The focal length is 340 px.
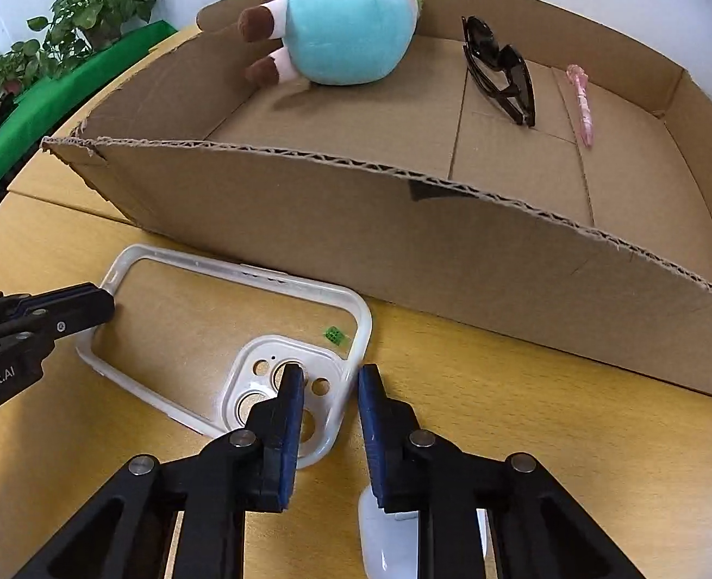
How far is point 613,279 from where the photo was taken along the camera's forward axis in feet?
0.22

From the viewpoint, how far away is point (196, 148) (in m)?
0.07

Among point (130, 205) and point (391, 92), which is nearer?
point (130, 205)

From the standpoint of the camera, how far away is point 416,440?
0.259 ft

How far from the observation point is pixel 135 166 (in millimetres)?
91

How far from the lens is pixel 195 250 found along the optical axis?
0.17 m

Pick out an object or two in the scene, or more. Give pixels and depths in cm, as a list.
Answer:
- cardboard box (386, 249): 9.8 cm
- pink pen (580, 102): 21.1 cm
- teal plush toy (347, 35): 16.8 cm

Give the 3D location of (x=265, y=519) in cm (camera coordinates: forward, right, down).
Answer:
(10.4, -3.3, 8.9)

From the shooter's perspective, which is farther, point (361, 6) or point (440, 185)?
point (361, 6)

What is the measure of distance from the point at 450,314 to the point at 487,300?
0.083 feet

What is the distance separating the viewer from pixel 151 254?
16.5 centimetres

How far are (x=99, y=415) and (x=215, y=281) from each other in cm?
9.5

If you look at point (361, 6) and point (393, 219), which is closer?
point (393, 219)

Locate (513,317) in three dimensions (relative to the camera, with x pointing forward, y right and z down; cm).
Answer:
(11.1, 5.7, 1.0)

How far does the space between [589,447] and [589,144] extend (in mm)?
211

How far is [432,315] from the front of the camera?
5.61 inches

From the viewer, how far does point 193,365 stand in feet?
0.44

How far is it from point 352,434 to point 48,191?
369 millimetres
